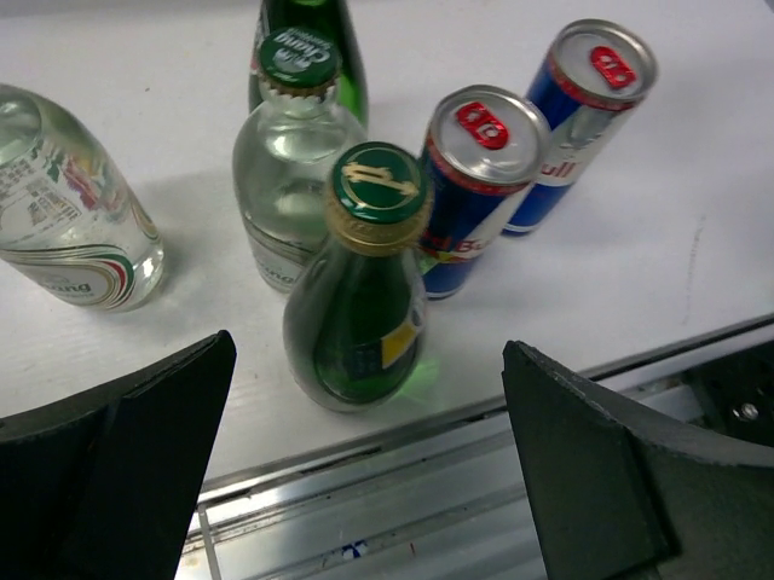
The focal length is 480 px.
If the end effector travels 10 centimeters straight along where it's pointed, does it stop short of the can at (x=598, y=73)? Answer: Yes
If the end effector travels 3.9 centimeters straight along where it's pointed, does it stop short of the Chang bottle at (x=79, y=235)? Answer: Yes
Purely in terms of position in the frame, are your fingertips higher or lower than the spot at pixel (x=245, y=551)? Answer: In the frame, the fingertips appear higher than the spot at pixel (x=245, y=551).
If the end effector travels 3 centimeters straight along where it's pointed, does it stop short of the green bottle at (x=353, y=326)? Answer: No
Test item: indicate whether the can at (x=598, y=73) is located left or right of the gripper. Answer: Right, that's it.
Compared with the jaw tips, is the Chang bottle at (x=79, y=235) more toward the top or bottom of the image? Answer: The Chang bottle at (x=79, y=235) is closer to the top edge than the jaw tips.
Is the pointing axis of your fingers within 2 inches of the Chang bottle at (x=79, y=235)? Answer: No
